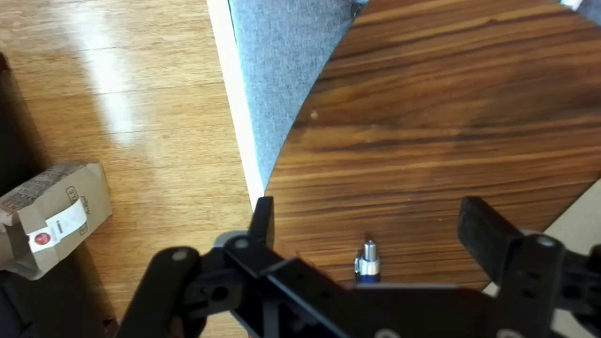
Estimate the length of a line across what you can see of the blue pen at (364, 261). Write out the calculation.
Real size: about 1.6 cm
Edge pixels: (354, 261), (379, 261)
Apparent size = 379 - 354 = 25 px
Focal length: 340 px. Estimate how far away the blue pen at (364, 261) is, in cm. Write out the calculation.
Distance = focal length * real size / apparent size = 340 * 1.6 / 25 = 21.8 cm
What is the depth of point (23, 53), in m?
1.068
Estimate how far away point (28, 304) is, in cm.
107.1
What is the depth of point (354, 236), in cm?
21.7
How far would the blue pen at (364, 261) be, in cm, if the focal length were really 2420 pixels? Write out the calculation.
Distance = focal length * real size / apparent size = 2420 * 1.6 / 25 = 154.9 cm
